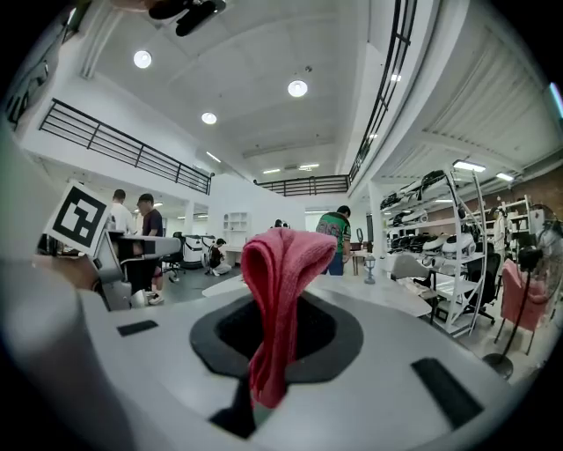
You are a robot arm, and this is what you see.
| cloth pixel | (277, 299) |
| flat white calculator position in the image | Not in view. |
